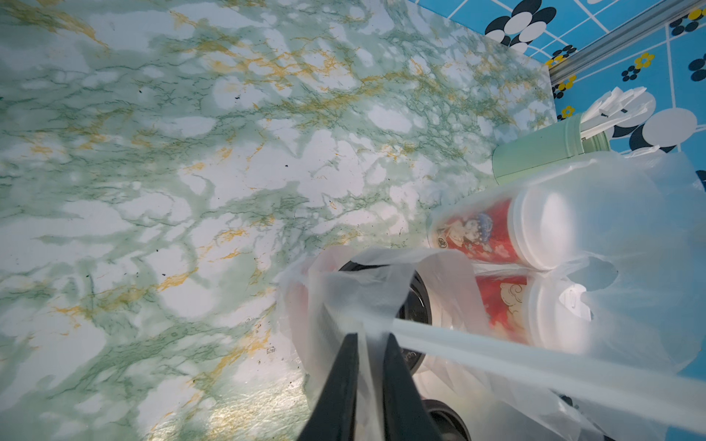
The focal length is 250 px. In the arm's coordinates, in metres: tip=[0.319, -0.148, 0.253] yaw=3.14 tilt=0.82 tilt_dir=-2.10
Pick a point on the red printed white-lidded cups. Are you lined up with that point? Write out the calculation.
Red printed white-lidded cups: at (478, 232)
Going straight down, the gripper lands at: (364, 346)
Gap right in the image ≈ 0.242 m
Gap up in the image ≈ 0.067 m
Image right, in the arm's axes = (cos(yaw), sin(yaw)) = (cos(3.14), sin(3.14)) = (-1.000, 0.002)
Image up, in the arm's axes = (-sin(yaw), cos(yaw)) = (-0.002, -1.000)
Move = gap right × image right + gap up × image up = 0.242 × (-1.000, 0.002) + 0.067 × (-0.002, -1.000) = (-0.242, -0.067) m
New position = tip + move = (0.319, -0.148) + (-0.242, -0.067) = (0.077, -0.215) m
Distance to move = √((-0.242)² + (-0.067)²) = 0.251 m
Lined up (within 0.02 m)? 0.251 ≥ 0.02, so no
